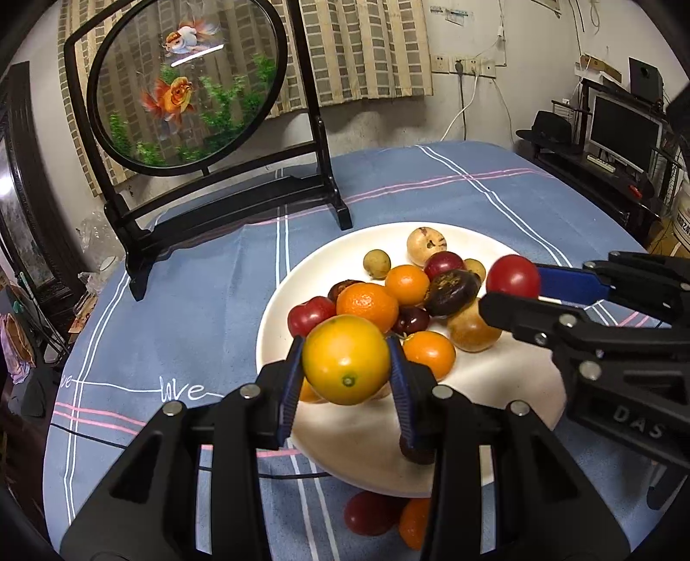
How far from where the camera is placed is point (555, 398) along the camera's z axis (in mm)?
122

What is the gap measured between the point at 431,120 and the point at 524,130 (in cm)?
47.5

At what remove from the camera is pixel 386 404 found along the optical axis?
0.553 feet

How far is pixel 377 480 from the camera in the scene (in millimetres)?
112

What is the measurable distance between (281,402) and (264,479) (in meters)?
0.124

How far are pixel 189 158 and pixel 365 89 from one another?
2.336ft

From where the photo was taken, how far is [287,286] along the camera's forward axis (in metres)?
0.233

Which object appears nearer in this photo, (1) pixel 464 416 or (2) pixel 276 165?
(1) pixel 464 416

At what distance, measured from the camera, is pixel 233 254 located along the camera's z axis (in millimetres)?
338

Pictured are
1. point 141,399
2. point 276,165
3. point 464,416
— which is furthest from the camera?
point 276,165

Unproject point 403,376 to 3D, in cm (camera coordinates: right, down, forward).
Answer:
(2.1, 3.7, 8.7)

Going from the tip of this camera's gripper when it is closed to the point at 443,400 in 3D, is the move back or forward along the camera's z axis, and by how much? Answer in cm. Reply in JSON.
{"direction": "back", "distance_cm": 6.0}

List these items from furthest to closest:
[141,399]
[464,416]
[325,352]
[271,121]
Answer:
[271,121], [141,399], [325,352], [464,416]

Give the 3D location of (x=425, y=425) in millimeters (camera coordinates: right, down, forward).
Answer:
(24, 45, 66)

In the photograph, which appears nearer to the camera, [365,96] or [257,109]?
[257,109]

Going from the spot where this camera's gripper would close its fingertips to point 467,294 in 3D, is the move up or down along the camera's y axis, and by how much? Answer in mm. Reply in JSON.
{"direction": "up", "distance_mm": 19}

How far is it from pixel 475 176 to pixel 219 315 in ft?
1.398

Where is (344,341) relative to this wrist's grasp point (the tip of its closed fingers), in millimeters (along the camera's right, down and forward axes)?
(0, -10, -37)

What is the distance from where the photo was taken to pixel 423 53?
0.626 metres

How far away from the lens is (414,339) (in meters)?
0.172

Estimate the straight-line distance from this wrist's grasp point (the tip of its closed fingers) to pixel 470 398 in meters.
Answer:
0.110

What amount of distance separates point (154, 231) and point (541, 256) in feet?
1.777

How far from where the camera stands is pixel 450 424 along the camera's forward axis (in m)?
0.061

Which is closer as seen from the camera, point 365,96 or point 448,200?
point 448,200

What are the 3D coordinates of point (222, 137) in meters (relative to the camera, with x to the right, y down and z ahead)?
(-0.165, -0.183, 0.297)

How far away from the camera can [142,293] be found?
31.3 centimetres

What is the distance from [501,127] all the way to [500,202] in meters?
0.987
